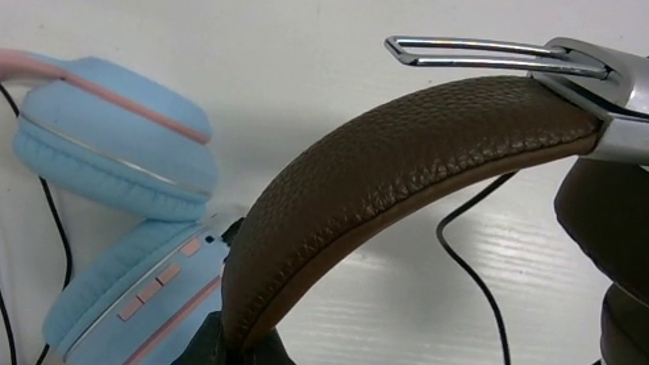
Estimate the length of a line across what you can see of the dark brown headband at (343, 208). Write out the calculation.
Actual size: about 7.5 cm
Endpoints: (222, 279), (548, 90)
Size in the image = sqrt((548 - 222)^2 + (279 - 90)^2) = 377 px
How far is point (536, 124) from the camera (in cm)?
9.0
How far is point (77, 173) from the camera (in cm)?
20.0
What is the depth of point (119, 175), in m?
0.201
